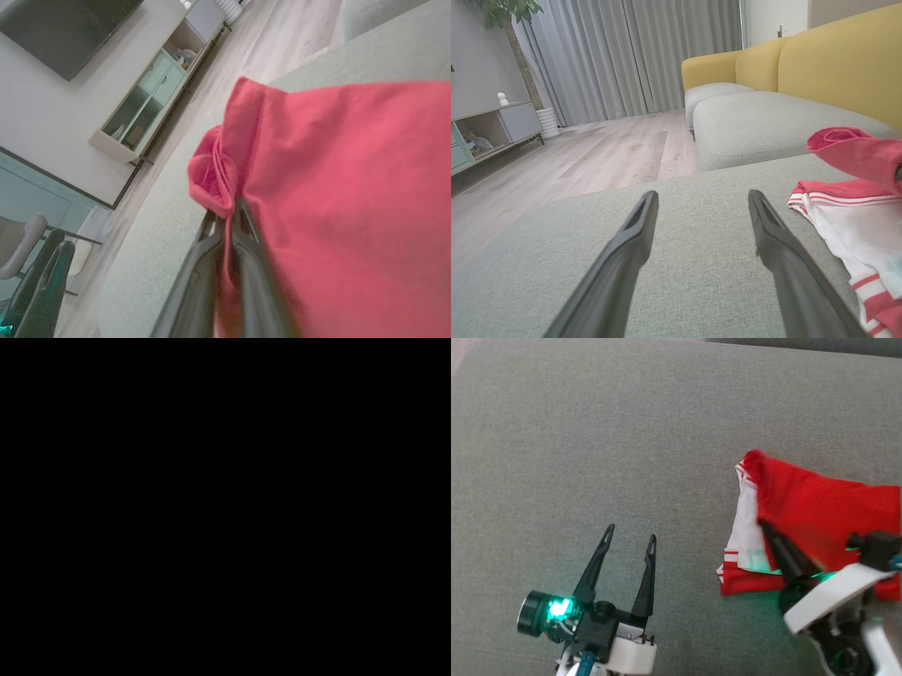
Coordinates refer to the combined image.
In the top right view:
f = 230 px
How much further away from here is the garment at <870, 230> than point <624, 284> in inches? about 4.4 inches
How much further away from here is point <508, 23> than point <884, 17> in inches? about 80.9 inches
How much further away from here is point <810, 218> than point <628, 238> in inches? about 6.1 inches
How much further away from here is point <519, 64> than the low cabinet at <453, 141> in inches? about 43.2 inches
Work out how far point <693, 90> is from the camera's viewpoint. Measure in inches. about 91.6 inches
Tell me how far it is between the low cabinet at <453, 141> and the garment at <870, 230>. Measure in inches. about 93.1 inches
